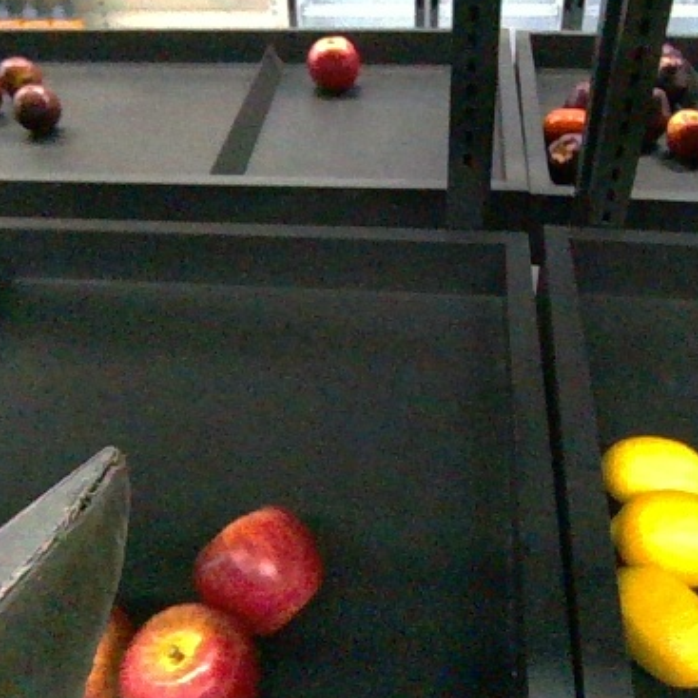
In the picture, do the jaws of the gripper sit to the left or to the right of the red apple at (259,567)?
right
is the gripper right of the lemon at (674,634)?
no
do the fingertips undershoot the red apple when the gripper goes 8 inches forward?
yes
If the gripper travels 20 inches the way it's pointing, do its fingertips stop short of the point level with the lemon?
no
